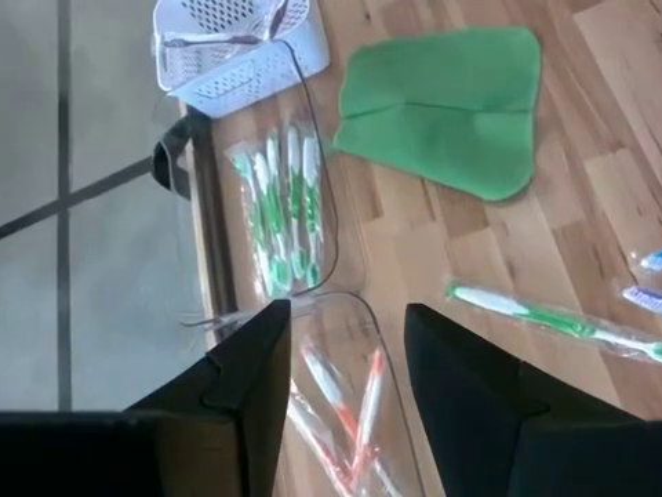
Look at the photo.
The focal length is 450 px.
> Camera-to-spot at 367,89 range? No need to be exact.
48 centimeters
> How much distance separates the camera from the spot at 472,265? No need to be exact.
41 centimeters
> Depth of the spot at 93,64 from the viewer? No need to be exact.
211 centimeters
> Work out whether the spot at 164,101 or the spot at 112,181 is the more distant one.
the spot at 112,181
